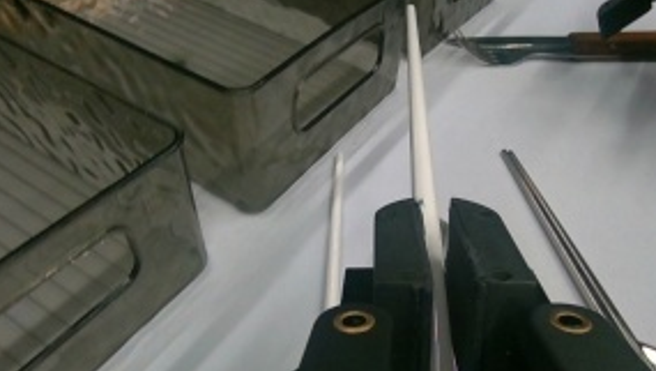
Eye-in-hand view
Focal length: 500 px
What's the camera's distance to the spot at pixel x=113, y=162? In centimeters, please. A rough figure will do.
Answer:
24 cm
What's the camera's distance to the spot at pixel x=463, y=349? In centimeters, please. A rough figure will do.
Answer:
8 cm
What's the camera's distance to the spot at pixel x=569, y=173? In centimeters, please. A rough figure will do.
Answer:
29 cm
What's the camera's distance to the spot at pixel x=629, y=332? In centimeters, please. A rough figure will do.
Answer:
22 cm
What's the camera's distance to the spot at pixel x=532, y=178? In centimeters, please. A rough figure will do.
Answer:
29 cm
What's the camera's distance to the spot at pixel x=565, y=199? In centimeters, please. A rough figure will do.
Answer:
28 cm
